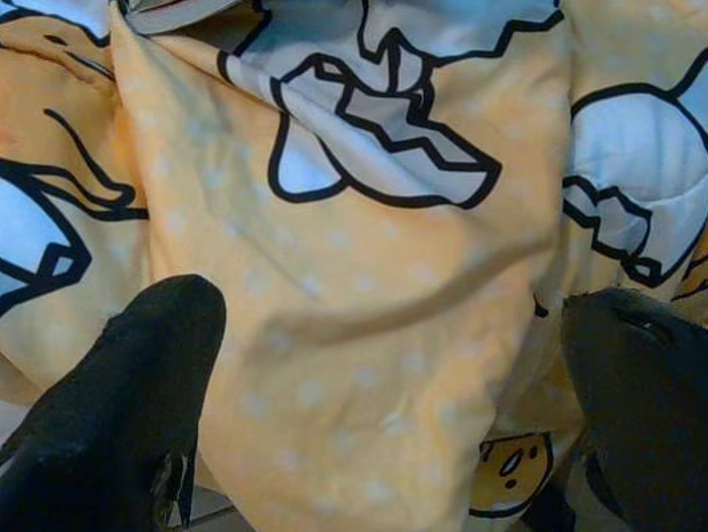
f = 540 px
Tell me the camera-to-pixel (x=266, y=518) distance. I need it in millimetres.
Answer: 264 mm.
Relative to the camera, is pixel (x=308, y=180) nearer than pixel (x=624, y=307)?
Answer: No.
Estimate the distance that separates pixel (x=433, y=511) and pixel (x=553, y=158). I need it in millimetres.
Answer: 182 mm.
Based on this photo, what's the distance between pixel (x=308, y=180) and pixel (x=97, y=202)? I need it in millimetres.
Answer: 105 mm.
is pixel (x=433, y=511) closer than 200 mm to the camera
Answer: No.
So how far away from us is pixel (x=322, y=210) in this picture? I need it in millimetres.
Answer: 267 mm.
